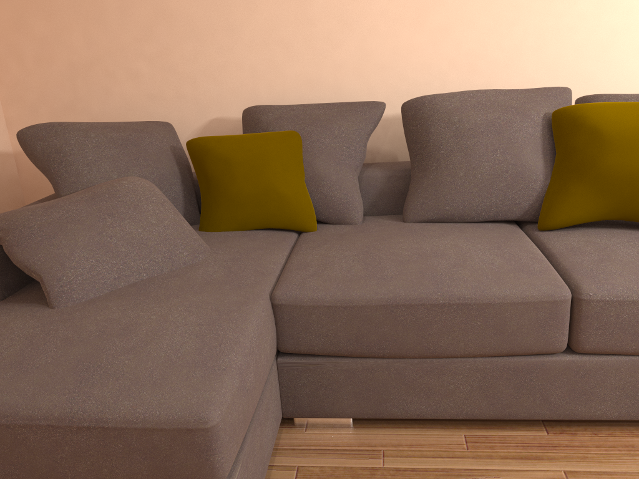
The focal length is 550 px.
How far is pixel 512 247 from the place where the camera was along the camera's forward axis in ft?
6.95

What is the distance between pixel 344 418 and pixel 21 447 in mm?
1080

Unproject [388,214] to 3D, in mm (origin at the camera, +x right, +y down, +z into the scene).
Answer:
(345, -126, 2769)

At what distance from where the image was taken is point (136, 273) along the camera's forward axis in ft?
6.52

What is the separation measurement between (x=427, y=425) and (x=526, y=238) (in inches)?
33.1

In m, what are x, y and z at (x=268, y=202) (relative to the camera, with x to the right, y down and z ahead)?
(-0.23, -0.17, 2.51)

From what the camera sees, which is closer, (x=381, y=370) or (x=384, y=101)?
(x=381, y=370)

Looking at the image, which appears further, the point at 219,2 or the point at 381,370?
the point at 219,2

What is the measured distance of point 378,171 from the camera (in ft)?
8.94

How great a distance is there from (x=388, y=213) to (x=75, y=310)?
60.9 inches

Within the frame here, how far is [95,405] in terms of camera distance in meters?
1.35

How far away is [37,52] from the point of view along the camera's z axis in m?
3.16

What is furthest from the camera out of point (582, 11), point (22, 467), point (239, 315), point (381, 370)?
point (582, 11)

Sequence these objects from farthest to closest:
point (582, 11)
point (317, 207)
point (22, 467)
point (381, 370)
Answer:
point (582, 11) → point (317, 207) → point (381, 370) → point (22, 467)

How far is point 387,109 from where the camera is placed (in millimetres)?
3056

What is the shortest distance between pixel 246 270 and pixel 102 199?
24.2 inches

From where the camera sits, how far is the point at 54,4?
3070 mm

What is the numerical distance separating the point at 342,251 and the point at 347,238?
169 mm

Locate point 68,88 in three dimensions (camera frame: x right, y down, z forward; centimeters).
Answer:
(-145, -88, 321)

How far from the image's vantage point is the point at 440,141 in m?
2.48

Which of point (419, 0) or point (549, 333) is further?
point (419, 0)

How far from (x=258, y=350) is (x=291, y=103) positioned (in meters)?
1.80

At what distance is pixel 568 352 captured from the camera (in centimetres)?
187
